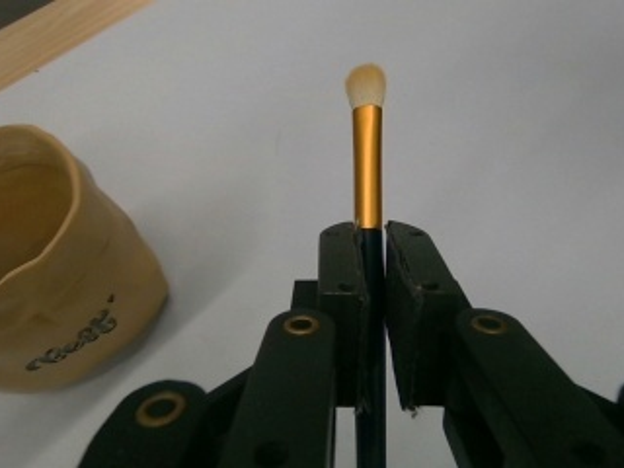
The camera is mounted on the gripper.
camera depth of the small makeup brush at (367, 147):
0.100 metres
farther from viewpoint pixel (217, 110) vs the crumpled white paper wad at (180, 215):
not in this picture
